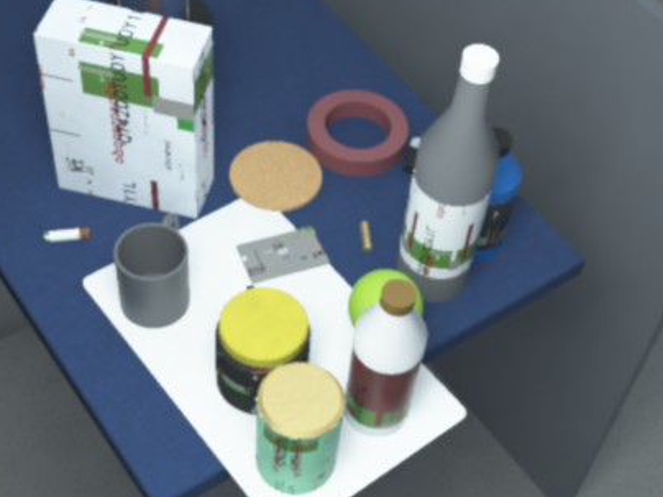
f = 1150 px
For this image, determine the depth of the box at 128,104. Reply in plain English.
The depth of the box at 128,104 is 111.4 centimetres.
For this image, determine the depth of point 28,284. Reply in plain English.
The depth of point 28,284 is 115.5 centimetres.
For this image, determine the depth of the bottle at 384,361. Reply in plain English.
The depth of the bottle at 384,361 is 97.3 centimetres.
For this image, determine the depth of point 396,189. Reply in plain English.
The depth of point 396,189 is 127.2 centimetres.
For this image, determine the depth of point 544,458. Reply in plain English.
The depth of point 544,458 is 194.0 centimetres.
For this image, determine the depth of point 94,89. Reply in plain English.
The depth of point 94,89 is 111.0 centimetres.
